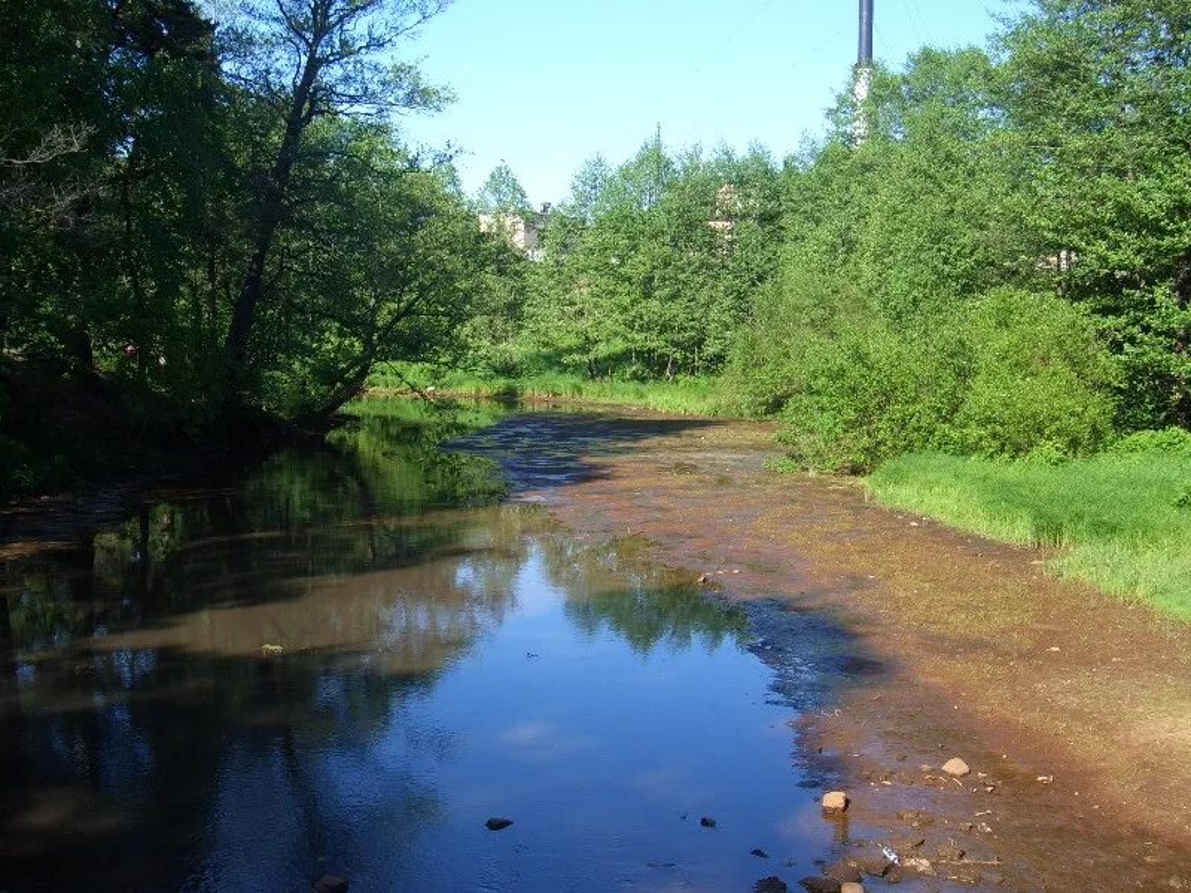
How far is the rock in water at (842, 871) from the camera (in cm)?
729.3
